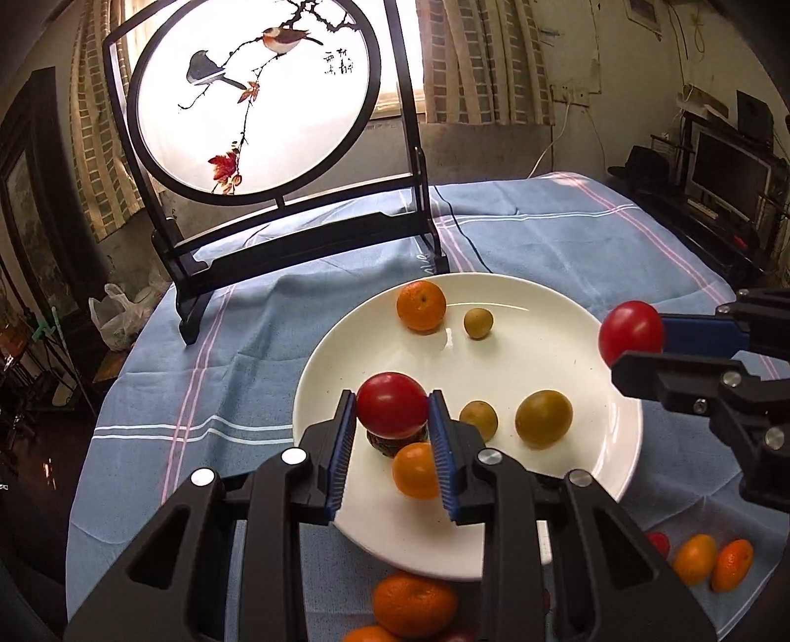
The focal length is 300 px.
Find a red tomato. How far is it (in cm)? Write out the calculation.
Location: (390, 402)
Edge pixels: (356, 405), (427, 405)
Apparent size = 427 - 356 = 71 px
Actual size ≈ 2.7 cm
Depth = focal length * actual size / apparent size = 300 * 2.7 / 71 = 11.4 cm
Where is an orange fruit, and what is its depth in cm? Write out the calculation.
Location: (420, 304)
Edge pixels: (421, 280), (421, 331)
Apparent size = 331 - 280 = 51 px
Actual size ≈ 4.5 cm
Depth = focal length * actual size / apparent size = 300 * 4.5 / 51 = 26.5 cm
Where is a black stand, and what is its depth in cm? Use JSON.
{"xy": [196, 279], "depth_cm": 36.4}
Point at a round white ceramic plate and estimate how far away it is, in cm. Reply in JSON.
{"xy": [541, 344], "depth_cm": 24.4}
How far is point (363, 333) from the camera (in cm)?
26.9
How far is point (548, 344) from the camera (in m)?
0.242
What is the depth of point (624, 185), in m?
0.861
